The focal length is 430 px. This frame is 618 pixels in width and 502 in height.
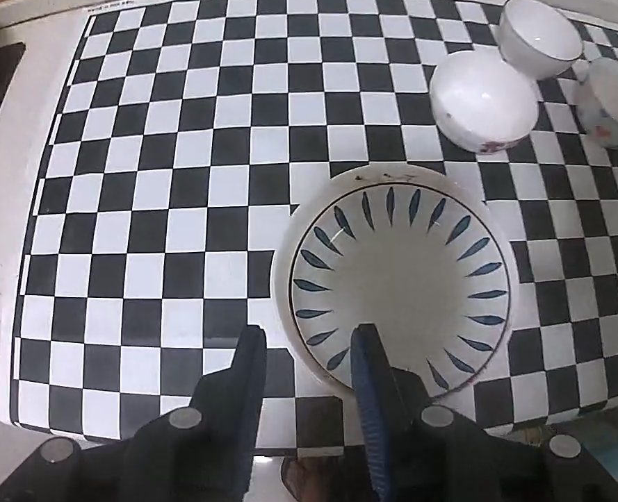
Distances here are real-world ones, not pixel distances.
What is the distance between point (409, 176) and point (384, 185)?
2.4 centimetres

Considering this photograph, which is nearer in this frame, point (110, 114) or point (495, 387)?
point (495, 387)

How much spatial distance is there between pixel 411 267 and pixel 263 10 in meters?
0.389

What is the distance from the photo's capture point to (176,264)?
0.395 metres

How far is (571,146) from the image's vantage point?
447 mm

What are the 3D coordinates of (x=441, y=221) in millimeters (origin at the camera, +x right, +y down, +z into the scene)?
(119, -26, 368)

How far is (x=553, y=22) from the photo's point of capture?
437 millimetres

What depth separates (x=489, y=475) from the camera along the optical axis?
0.062 metres

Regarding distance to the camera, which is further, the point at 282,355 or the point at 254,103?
the point at 254,103

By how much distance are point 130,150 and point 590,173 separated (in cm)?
54.8

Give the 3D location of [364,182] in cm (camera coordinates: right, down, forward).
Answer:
(4.9, -5.9, 36.5)

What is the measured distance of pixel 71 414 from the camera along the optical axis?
34.7 centimetres

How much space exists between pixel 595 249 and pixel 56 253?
0.596 meters

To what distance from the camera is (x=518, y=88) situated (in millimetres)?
419

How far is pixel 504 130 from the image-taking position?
0.420 meters

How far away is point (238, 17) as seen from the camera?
0.494 metres

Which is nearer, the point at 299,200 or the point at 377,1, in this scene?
the point at 299,200

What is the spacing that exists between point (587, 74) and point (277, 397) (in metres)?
0.526

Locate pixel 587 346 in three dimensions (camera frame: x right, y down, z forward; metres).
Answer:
(0.296, 0.106, 0.374)

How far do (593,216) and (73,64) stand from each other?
693 mm

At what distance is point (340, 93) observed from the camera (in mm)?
457
